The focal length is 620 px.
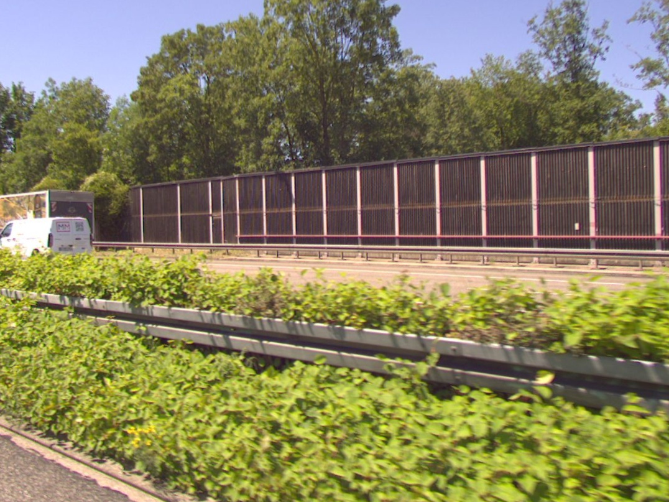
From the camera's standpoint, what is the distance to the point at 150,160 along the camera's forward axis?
40.3 meters

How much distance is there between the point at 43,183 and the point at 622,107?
44.8 meters

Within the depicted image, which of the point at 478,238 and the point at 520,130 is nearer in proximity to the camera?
the point at 478,238

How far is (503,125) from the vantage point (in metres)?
77.0

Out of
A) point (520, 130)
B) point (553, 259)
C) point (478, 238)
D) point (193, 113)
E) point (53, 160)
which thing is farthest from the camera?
point (520, 130)

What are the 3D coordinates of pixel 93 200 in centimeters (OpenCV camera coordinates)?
(-1204, -243, 3015)

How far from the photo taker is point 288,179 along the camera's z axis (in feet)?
101

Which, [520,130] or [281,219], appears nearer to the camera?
[281,219]

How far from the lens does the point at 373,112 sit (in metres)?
35.2

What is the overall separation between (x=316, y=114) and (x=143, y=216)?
537 inches

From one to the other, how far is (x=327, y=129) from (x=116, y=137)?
1853cm

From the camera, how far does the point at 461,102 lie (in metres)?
58.4

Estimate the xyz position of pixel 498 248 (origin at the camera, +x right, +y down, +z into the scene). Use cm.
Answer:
(632, -12, 2458)

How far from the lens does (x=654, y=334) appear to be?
10.6 feet

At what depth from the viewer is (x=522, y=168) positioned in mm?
23846

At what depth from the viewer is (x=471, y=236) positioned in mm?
25154

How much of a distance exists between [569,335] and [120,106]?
45.8m

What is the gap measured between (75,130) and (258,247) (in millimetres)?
23657

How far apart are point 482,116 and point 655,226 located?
134 ft

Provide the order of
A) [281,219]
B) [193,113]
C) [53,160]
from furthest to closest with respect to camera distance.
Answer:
[53,160], [193,113], [281,219]

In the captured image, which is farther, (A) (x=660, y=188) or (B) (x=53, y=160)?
(B) (x=53, y=160)

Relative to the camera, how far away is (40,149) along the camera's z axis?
5559 cm

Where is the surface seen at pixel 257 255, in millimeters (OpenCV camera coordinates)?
(-3955, 193, 31143)
